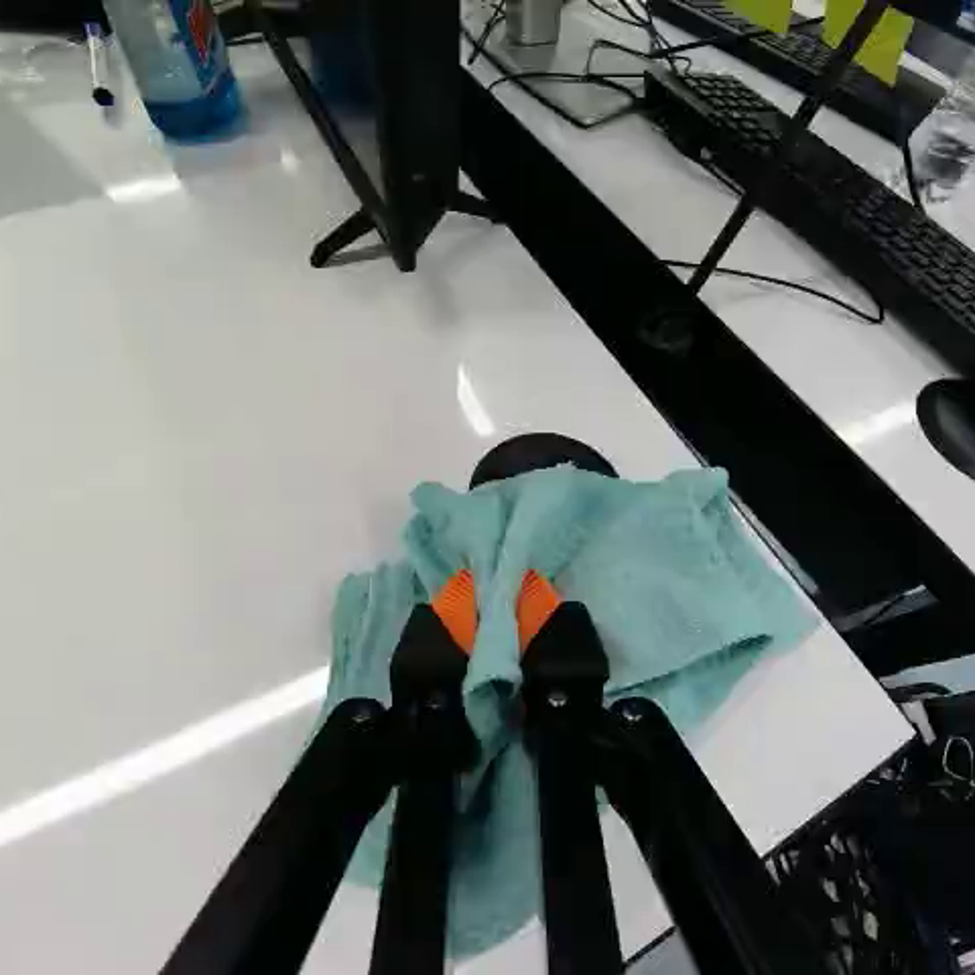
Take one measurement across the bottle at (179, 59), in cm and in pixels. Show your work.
True size ~ 8.1 cm
Endpoints: (135, 78), (225, 40)
Size in pixels = sqrt((225 - 135)**2 + (78 - 40)**2) = 98 px
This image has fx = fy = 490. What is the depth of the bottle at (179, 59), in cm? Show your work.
Depth = focal length * true size / size in pixels = 490 * 8.1 / 98 = 40.5 cm
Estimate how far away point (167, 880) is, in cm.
18.0
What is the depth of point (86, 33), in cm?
45.2
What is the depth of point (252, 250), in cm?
35.3
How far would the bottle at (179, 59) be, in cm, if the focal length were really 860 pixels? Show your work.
Depth = focal length * true size / size in pixels = 860 * 8.1 / 98 = 71.1 cm
